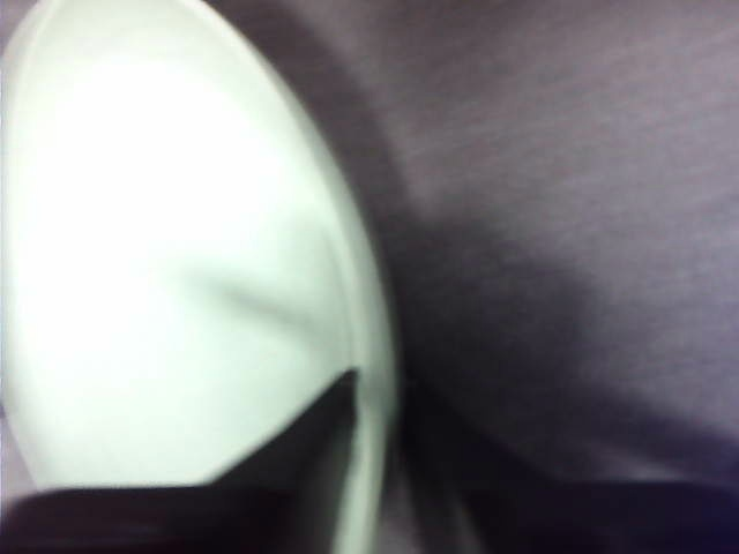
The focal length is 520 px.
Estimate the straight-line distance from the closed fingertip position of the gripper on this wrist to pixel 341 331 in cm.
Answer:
1.7

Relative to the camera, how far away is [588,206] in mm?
103

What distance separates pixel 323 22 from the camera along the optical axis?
0.134 meters

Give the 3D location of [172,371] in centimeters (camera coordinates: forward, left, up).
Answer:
(18.1, 7.1, -3.2)

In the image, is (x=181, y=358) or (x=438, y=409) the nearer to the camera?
(x=438, y=409)

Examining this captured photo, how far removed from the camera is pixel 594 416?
10.9 cm

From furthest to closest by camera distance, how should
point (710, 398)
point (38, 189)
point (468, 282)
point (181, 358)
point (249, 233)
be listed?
point (38, 189) → point (181, 358) → point (249, 233) → point (468, 282) → point (710, 398)

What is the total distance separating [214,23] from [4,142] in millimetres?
127

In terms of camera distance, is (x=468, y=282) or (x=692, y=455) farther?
(x=468, y=282)

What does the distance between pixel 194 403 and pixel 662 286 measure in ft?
0.476

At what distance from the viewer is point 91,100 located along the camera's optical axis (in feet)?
0.585

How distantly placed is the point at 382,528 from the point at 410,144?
10.3 centimetres

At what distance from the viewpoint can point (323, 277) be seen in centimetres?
13.8

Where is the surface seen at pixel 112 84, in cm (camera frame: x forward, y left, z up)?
(17.1, 8.6, 6.3)

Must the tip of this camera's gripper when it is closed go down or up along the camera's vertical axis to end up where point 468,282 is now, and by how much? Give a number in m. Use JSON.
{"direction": "up", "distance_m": 0.026}

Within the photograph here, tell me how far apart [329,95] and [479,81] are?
0.042 metres

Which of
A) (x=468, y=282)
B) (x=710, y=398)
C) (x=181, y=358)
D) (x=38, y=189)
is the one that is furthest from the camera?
(x=38, y=189)

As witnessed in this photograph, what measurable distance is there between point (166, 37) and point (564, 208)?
123 millimetres

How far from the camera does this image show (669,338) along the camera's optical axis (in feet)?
0.323

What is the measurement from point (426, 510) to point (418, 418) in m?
0.017

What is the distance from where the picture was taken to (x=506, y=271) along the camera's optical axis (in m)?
0.115

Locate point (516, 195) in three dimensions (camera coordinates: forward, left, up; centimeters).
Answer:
(11.1, -2.9, 1.7)

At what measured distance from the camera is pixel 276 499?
0.066m

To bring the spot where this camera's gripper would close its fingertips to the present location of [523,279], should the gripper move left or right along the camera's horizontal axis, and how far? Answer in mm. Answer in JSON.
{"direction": "right", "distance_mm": 31}

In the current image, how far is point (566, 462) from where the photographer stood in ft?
0.376

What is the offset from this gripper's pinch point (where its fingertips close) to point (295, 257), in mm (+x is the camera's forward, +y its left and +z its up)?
(9, 22, 32)

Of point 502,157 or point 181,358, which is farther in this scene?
point 181,358
